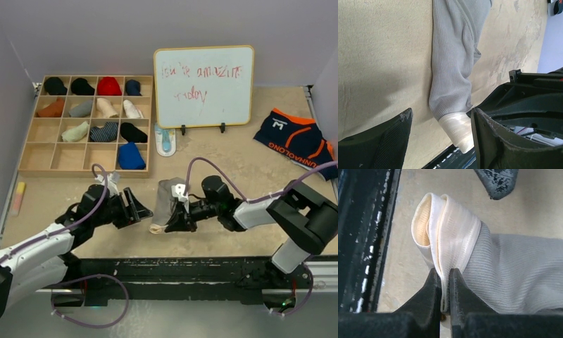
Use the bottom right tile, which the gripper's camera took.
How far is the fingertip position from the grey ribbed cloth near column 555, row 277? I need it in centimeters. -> 7.6
